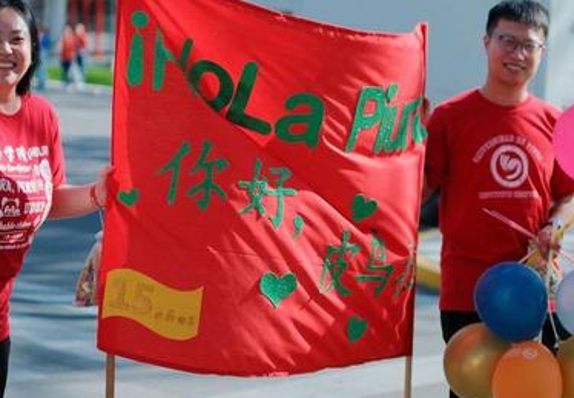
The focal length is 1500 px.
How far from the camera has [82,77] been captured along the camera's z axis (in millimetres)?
43149

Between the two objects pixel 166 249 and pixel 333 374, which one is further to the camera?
pixel 333 374

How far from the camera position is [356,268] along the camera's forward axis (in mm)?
5213

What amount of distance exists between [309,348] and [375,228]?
498mm

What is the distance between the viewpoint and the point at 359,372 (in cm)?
891

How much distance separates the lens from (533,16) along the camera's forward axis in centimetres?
538

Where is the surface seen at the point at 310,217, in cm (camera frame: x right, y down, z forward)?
(8, 6, 509)

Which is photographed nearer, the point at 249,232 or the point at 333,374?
the point at 249,232

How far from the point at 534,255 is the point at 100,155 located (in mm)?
17179

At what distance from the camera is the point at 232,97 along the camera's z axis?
4931 millimetres

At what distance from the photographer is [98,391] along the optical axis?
8188 mm

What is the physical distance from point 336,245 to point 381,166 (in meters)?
0.33

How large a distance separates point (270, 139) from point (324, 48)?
0.37 metres

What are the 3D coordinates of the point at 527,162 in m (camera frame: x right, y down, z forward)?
(0.86, -0.13, 5.39)

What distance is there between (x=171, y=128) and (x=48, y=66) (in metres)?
48.3

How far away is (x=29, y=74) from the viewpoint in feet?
15.4

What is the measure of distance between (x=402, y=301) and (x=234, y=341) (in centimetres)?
72

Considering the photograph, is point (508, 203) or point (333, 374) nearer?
point (508, 203)

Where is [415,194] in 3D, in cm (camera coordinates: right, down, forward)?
(46, -2, 535)

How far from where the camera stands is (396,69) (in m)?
5.29

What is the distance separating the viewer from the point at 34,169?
459 cm
